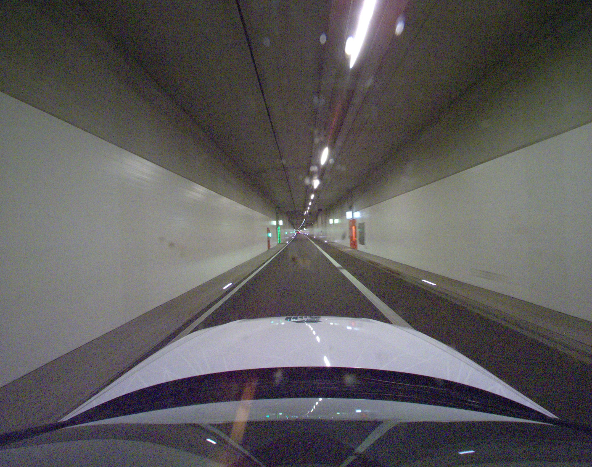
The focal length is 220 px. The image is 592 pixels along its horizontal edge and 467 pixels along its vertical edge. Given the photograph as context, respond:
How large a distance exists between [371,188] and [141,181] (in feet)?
39.4

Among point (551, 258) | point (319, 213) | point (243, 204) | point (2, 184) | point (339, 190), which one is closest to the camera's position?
point (2, 184)

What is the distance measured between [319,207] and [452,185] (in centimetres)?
2642

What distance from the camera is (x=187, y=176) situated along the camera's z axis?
20.0ft

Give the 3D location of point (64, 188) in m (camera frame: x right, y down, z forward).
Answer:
(-3.09, -0.57, 2.89)

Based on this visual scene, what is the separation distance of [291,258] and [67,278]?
10.5 m

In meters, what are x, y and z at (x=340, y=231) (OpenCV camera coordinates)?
(4.58, -0.10, 25.29)

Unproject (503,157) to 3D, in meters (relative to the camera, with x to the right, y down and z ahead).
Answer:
(4.38, -1.58, 4.78)

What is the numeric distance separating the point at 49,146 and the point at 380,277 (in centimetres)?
773

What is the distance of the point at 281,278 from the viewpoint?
7.39 m

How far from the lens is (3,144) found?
7.62 ft

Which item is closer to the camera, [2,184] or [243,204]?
[2,184]

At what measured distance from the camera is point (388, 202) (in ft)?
36.3

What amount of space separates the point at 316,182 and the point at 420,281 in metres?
10.6

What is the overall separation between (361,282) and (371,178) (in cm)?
878

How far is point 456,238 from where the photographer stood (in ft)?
20.7

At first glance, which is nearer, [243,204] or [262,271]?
[262,271]

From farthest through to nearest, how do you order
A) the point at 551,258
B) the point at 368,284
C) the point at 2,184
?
the point at 368,284 > the point at 551,258 > the point at 2,184

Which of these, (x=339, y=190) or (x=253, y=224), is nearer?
(x=253, y=224)

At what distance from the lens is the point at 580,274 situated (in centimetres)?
355

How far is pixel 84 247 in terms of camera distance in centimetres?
316

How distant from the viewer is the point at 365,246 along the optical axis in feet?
51.0

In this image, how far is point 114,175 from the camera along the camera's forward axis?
3717 millimetres
